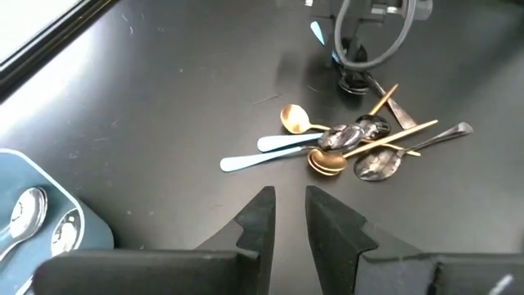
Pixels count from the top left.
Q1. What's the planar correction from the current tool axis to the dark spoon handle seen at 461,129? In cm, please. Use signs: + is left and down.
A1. -24, 3

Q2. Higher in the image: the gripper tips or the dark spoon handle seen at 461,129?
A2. The dark spoon handle seen at 461,129.

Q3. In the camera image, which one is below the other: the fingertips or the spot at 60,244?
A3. The spot at 60,244.

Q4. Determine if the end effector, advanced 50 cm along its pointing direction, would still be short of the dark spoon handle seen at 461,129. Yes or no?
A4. No.

